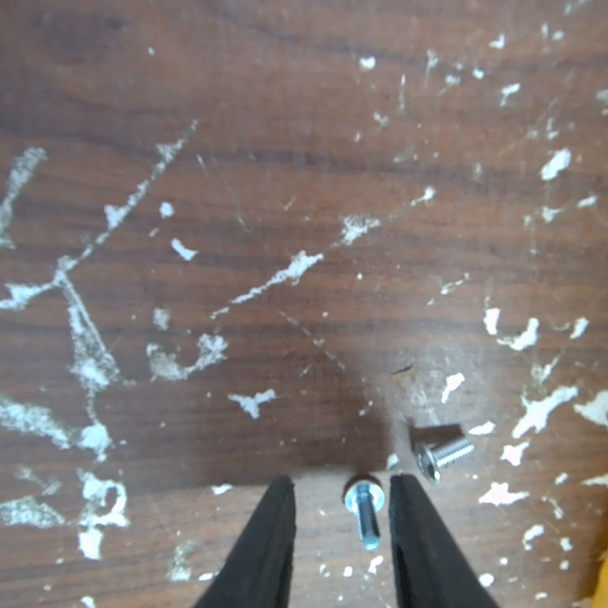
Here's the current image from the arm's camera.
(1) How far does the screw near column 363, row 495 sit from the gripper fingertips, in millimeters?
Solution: Approximately 10 mm
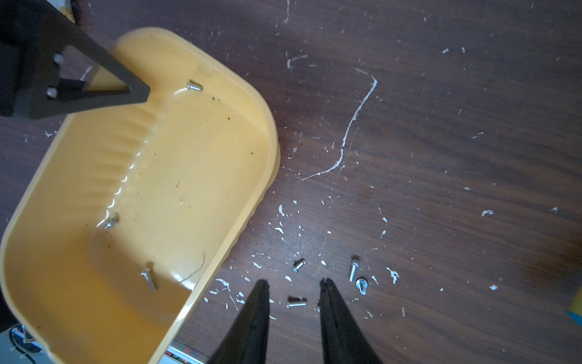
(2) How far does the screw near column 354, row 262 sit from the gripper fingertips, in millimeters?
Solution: Approximately 147 mm
